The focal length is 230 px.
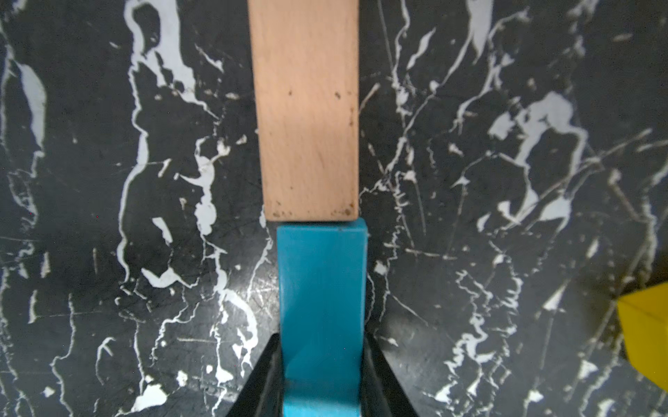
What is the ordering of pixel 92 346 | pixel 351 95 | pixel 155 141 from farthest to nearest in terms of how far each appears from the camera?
1. pixel 92 346
2. pixel 155 141
3. pixel 351 95

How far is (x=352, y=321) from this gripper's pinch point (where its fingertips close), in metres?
0.03

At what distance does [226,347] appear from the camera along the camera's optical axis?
0.330 feet

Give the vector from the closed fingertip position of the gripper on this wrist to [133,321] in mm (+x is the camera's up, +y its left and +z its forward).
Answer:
(6, 84, 7)

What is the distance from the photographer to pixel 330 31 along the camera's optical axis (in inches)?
2.40

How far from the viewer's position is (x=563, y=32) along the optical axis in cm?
7.0

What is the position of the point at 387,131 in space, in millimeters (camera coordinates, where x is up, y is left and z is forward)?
(25, -21, 78)

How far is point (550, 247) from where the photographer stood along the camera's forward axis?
0.08 metres

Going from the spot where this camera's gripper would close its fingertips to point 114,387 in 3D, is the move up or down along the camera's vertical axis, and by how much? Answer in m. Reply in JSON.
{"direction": "down", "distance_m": 0.027}

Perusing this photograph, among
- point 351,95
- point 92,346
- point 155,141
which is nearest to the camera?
point 351,95

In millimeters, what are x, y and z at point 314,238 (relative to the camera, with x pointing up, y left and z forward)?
(-8, 3, 72)

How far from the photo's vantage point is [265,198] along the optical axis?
0.07 metres

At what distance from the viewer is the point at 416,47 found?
0.07 m

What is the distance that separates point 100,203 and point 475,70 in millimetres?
142

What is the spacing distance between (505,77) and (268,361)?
0.11 meters

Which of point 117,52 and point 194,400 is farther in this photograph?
point 194,400

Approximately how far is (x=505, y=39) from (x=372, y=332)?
0.10m

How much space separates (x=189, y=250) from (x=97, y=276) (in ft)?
0.14

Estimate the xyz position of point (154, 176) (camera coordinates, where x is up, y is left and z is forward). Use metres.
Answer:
(0.012, 0.064, 0.088)

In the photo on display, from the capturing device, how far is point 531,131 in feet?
0.25

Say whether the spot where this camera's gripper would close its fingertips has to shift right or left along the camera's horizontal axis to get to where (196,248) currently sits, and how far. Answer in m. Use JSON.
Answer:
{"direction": "left", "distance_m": 0.051}

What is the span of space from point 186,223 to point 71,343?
0.271 ft

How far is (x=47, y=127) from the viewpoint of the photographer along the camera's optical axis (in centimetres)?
8.7

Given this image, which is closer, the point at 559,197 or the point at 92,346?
the point at 559,197

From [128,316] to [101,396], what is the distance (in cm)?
4.7

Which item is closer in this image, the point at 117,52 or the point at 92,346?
the point at 117,52

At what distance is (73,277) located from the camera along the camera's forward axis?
10.0 centimetres
